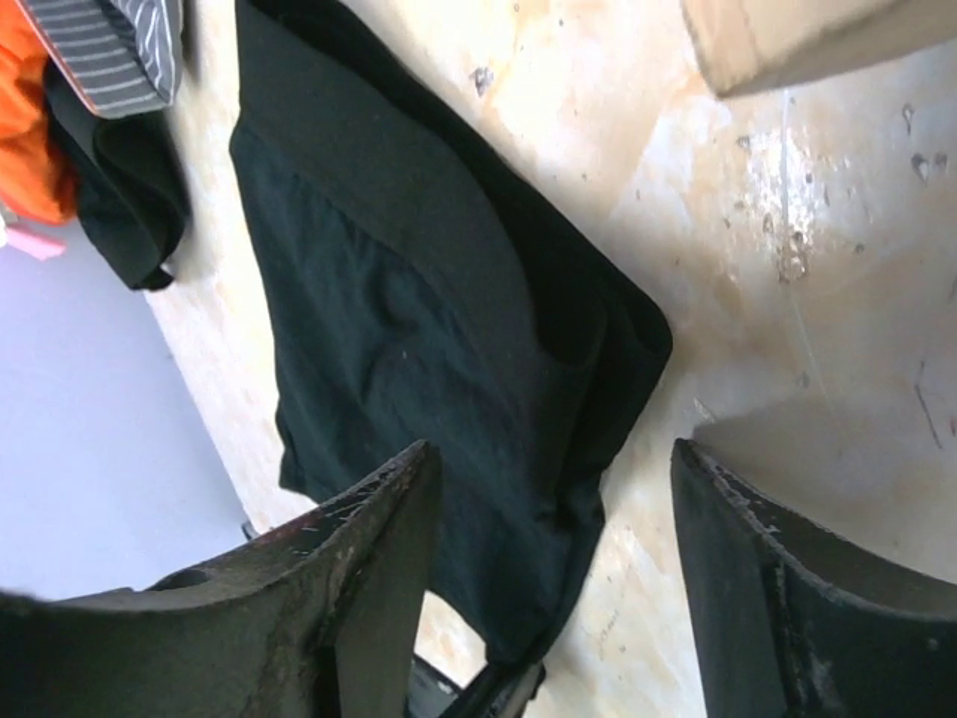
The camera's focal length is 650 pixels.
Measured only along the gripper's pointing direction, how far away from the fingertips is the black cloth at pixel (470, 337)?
3.0 centimetres
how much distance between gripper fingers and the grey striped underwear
28.9 centimetres
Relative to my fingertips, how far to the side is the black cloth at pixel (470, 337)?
left by 2.2 centimetres
